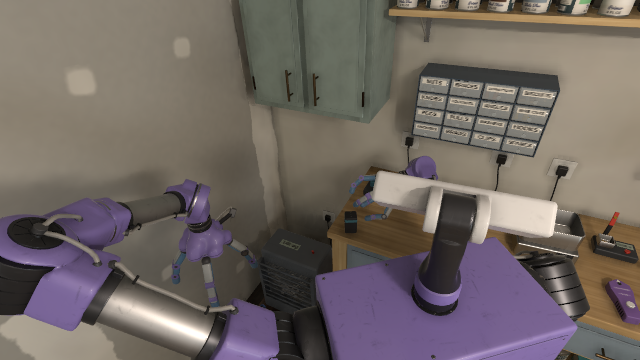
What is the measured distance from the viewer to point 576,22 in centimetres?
94.7

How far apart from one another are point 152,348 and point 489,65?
6.079ft

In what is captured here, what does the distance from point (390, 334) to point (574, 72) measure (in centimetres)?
123.2

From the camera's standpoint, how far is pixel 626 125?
1.206 meters

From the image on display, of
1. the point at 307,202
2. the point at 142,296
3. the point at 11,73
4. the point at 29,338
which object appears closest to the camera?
the point at 142,296

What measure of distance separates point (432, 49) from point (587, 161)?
29.68 inches

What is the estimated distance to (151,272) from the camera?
54.77 inches

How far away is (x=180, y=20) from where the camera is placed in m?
1.232

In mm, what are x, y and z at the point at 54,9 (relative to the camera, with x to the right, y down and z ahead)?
(-697, -448, 883)

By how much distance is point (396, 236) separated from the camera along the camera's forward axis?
1.381 meters

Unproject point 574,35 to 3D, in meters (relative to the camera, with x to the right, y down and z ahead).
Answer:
(0.860, -0.488, 1.136)

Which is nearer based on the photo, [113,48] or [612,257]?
[113,48]

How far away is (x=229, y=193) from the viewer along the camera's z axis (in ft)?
5.694

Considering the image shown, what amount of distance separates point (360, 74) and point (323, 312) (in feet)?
3.115

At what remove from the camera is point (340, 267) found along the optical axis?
1.536 m

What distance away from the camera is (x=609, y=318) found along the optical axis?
3.476ft

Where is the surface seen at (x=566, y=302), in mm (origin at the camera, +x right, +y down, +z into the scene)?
(423, 210, 577)

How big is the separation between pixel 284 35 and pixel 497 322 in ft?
3.862

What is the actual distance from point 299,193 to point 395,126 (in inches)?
32.82

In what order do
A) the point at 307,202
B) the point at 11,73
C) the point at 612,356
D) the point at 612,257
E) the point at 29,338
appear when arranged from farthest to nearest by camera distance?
1. the point at 307,202
2. the point at 612,257
3. the point at 612,356
4. the point at 29,338
5. the point at 11,73

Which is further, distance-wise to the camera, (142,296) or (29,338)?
(29,338)

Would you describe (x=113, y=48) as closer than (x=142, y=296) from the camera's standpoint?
No

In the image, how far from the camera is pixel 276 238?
1.953 m
